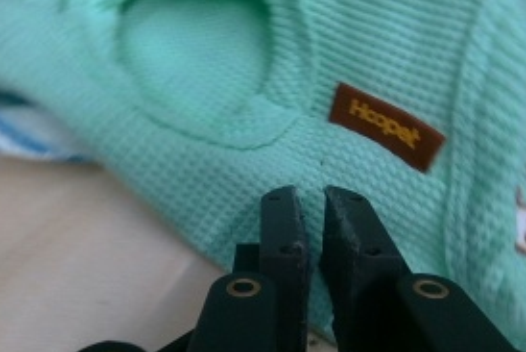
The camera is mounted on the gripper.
<question>What is the distance between the green cloth near (x=185, y=60) and the brown neck label near (x=363, y=114), measured point to point (inches)? Answer in a sentence.</question>
<answer>That's roughly 2.0 inches.</answer>
<question>How much distance separates the camera from the brown neck label near (x=363, y=114) (inches)? Answer in a sentence.</question>
<answer>The camera is 4.1 inches from the brown neck label near (x=363, y=114).</answer>
<question>Camera-to-green cloth near (x=185, y=60) range (inches)? Answer in a sentence.</question>
<answer>That's 4.4 inches.</answer>
<question>real length of the brown neck label near (x=363, y=114) (inches)? Tell me briefly.</question>
<answer>around 1.1 inches</answer>
